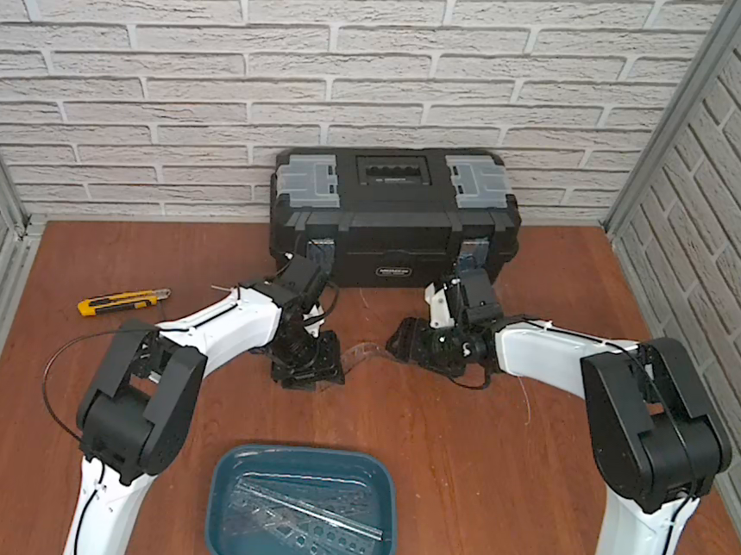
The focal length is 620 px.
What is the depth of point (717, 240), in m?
0.977
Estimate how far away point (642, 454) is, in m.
0.524
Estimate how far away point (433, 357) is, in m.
0.909
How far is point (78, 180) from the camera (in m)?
1.196
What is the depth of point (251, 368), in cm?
102.3
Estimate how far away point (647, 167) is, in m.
1.128
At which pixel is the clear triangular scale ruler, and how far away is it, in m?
(315, 533), 0.854 m
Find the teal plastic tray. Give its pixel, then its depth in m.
(273, 509), 0.873 m
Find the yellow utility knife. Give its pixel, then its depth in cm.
(111, 300), 109.8 cm
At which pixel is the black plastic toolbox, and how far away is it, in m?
(435, 218), 1.007 m
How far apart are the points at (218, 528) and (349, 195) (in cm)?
54.7
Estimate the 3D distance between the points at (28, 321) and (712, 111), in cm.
118.5
